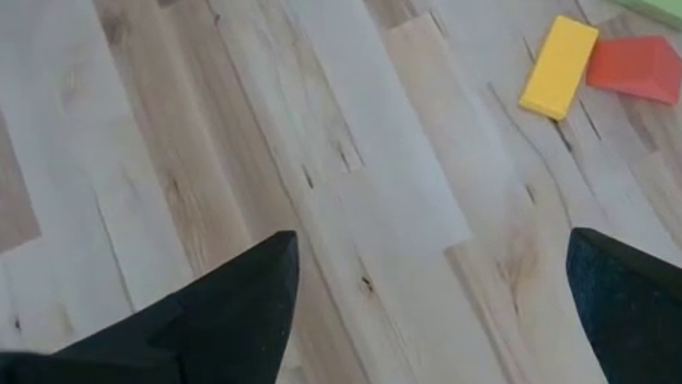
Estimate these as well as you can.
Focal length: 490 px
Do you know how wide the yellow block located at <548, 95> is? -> ~2.9 cm
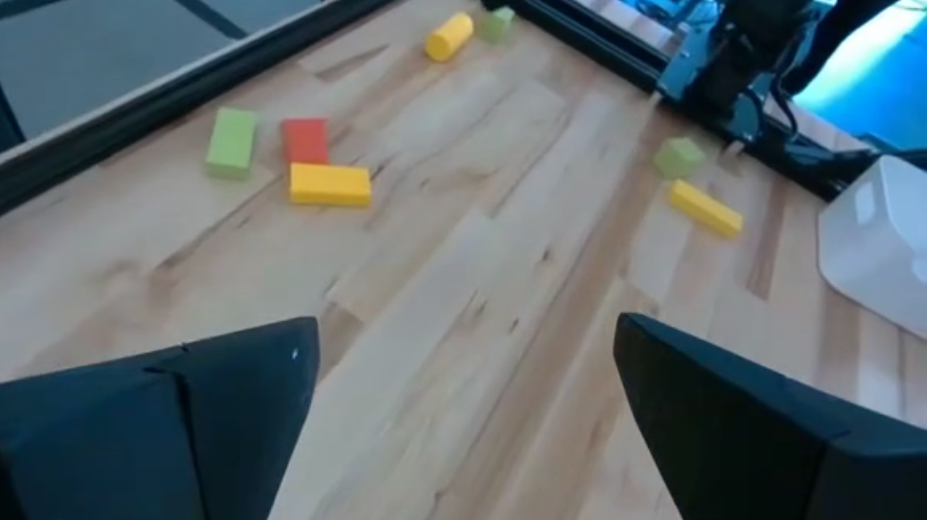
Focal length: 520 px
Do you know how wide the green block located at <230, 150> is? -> ~2.9 cm
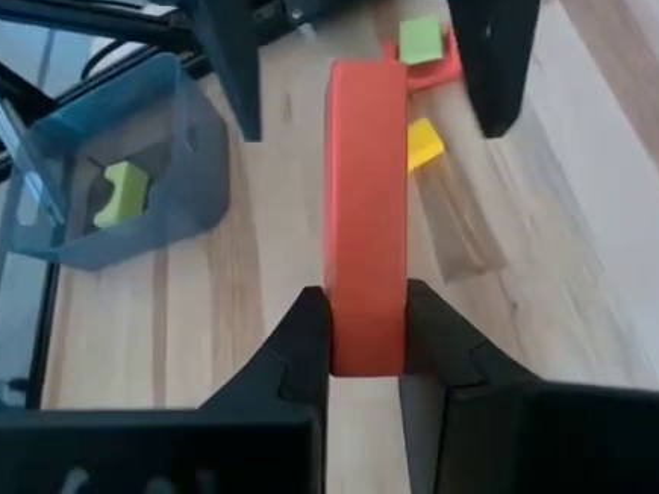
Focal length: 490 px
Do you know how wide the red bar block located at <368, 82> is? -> ~1.6 cm
